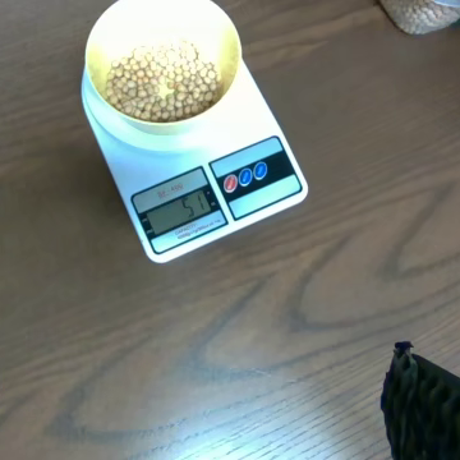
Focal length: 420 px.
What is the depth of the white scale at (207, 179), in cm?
37.3
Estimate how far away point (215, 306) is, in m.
0.351
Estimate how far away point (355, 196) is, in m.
0.377
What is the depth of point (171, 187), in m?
0.353
